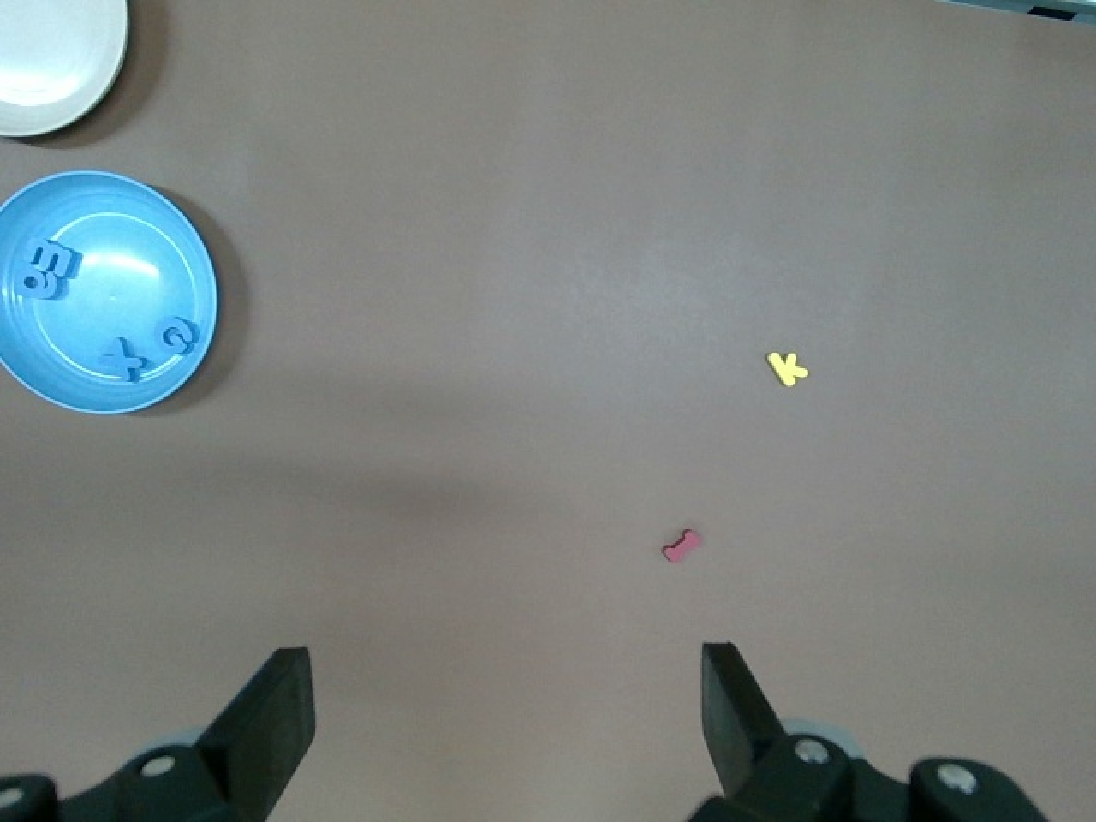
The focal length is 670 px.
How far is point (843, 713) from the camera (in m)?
0.62
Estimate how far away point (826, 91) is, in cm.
56.1
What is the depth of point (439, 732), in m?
0.62
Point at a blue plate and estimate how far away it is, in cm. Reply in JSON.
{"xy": [108, 283], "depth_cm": 56.4}
